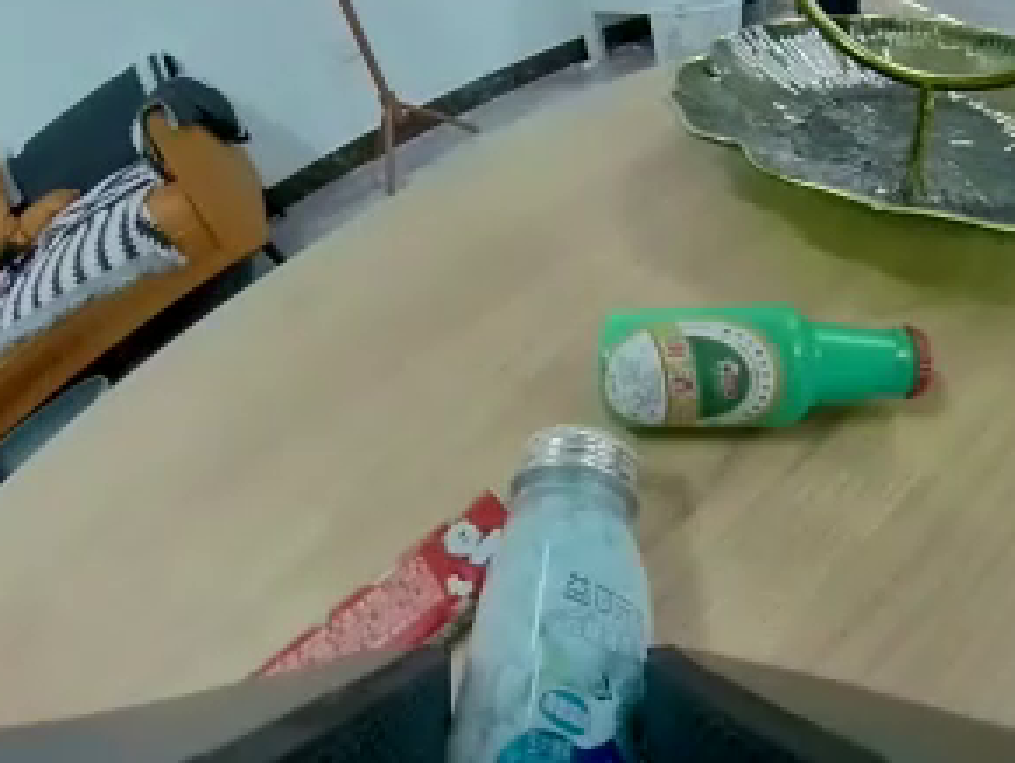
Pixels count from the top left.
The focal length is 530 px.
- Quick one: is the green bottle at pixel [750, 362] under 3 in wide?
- yes
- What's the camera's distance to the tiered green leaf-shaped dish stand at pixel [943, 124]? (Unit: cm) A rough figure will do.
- Somewhere near 21 cm.
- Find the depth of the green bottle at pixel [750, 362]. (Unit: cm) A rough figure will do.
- The camera is 13 cm from the green bottle at pixel [750, 362].
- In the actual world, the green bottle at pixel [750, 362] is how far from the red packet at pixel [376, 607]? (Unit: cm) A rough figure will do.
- About 12 cm, straight-line.
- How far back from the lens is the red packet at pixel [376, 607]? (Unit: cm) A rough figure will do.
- The depth is 14 cm.
